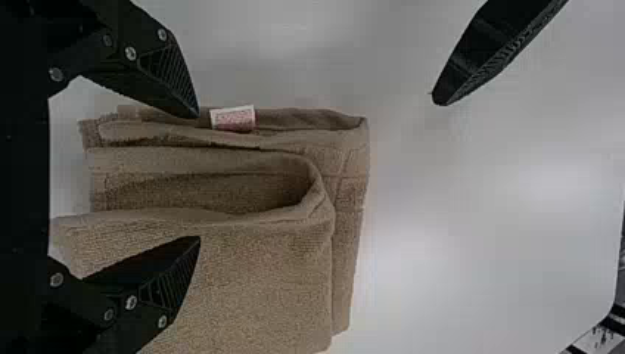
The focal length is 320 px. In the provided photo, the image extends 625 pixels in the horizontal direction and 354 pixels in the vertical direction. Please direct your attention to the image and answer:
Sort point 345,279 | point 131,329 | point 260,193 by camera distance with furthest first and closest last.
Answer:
point 345,279 → point 260,193 → point 131,329

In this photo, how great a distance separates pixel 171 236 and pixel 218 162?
59 millimetres

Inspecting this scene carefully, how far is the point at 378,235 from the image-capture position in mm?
316

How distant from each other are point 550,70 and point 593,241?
1.008ft

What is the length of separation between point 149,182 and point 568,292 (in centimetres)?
61.3

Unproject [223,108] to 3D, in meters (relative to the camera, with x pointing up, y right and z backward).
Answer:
(0.045, -0.063, -0.213)

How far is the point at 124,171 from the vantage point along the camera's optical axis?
203 mm

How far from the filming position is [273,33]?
23.9 cm

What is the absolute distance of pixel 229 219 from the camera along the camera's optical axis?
225mm

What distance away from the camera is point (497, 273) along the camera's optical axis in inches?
16.22

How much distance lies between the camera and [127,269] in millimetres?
141

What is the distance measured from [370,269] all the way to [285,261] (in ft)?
0.35

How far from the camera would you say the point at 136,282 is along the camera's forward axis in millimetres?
132

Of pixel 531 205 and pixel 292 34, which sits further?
pixel 531 205

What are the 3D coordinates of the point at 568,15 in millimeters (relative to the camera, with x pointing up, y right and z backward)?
(190, 298, -378)

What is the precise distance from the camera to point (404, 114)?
302 millimetres

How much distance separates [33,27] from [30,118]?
0.03 m

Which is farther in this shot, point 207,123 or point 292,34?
point 292,34

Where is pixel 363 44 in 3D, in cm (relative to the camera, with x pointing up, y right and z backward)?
(11.1, 3.9, -27.1)

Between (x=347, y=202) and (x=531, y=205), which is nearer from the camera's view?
(x=347, y=202)

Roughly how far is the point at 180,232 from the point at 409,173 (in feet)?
0.70

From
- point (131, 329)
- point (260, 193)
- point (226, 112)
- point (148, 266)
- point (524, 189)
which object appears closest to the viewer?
point (131, 329)

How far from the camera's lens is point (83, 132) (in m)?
0.19
